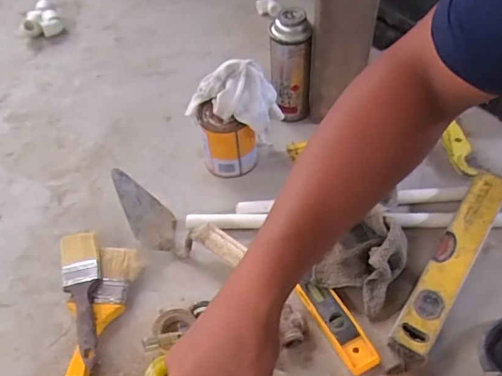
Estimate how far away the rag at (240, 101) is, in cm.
67.6
